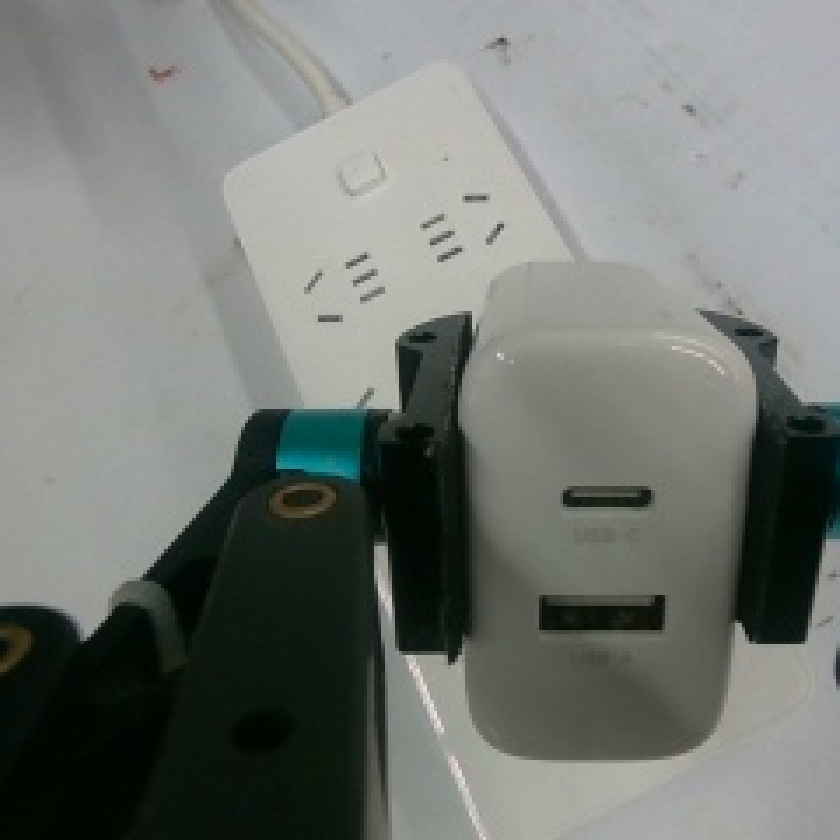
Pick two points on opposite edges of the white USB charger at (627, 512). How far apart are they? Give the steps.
True span ≈ 3.1 cm
Endpoints: (470, 512), (743, 512)
Apparent span = 743 - 470 = 273 px
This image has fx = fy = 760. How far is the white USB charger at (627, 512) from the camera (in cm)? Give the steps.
Distance from the camera = focal length × true span / apparent span = 760 × 3.1 / 273 = 8.6 cm
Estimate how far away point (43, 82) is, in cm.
31.1
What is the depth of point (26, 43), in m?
0.320
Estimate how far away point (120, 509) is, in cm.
24.6
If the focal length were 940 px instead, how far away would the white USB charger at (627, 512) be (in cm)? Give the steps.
Distance from the camera = focal length × true span / apparent span = 940 × 3.1 / 273 = 10.7 cm
